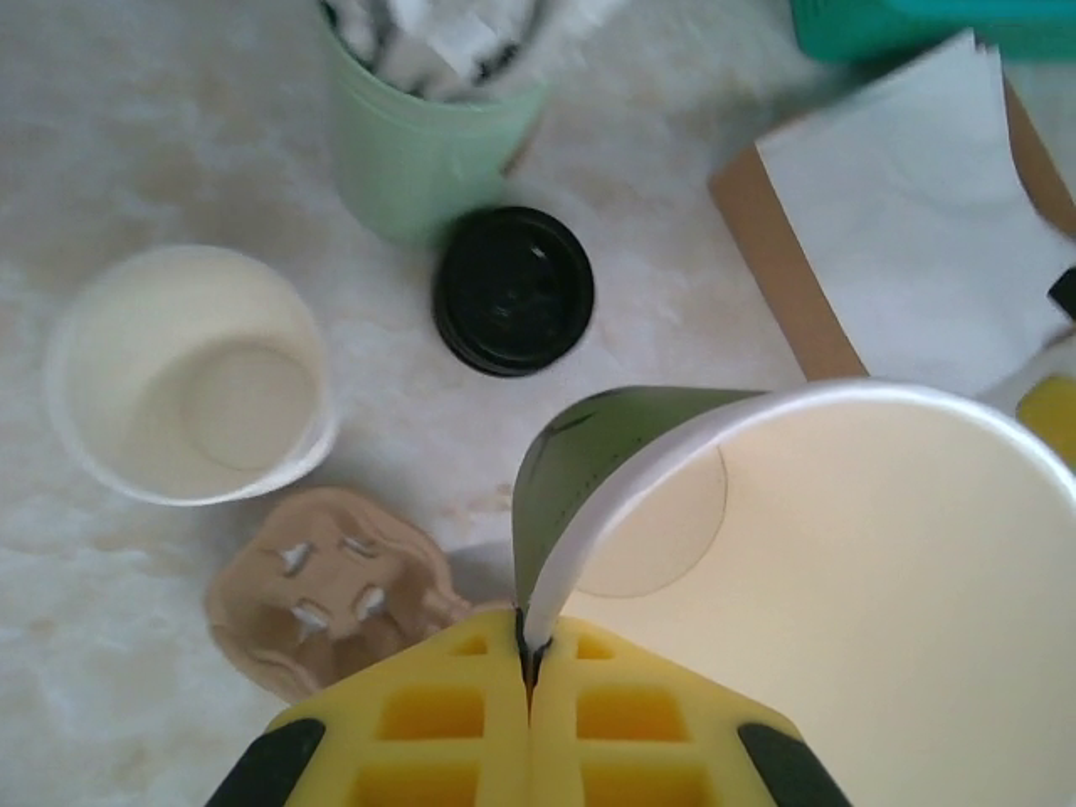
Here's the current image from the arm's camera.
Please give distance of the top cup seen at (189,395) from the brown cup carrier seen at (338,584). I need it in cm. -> 12.9 cm
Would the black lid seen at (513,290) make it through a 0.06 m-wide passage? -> nope
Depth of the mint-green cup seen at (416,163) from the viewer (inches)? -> 11.7 in
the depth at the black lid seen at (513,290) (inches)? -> 14.9 in
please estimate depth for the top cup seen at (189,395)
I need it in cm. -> 31.7 cm
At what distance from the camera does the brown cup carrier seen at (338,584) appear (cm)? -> 36.7 cm
